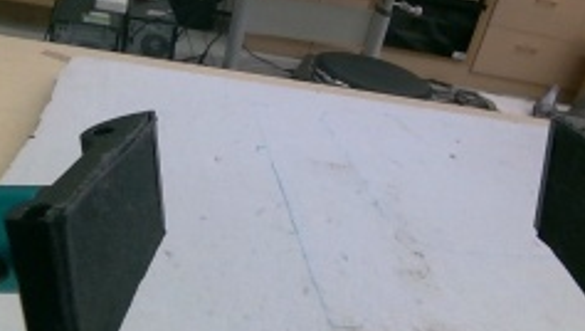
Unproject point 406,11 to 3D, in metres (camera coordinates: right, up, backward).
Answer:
(0.604, 0.821, -2.783)

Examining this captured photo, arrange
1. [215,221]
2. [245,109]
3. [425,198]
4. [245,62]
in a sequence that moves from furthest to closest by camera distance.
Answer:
[245,62] > [245,109] > [425,198] > [215,221]

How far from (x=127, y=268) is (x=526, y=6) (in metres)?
3.103

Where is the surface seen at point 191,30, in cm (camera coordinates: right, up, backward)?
(-52.2, 69.7, -272.9)

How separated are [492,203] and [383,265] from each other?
132 millimetres

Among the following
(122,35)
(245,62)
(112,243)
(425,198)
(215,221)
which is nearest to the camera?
(112,243)

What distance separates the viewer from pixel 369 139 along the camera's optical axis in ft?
1.361

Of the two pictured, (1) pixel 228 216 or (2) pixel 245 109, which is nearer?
(1) pixel 228 216

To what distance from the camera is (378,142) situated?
0.416 m

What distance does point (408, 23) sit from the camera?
281.8 cm

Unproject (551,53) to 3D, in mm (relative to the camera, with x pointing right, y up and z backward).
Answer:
(1457, 632, -2942)

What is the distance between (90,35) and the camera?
1593 mm

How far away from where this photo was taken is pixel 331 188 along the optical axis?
332 mm

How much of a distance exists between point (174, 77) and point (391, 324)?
0.921ft

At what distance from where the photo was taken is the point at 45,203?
66 mm

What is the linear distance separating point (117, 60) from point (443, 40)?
2710 mm

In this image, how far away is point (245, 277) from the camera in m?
0.240

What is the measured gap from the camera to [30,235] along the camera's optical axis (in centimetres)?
6.4

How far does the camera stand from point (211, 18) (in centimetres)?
271.1

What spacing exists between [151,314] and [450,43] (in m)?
2.953

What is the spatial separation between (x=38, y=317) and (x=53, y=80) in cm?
39.5

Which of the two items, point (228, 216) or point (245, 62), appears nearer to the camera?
point (228, 216)

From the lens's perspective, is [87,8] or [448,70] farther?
[448,70]
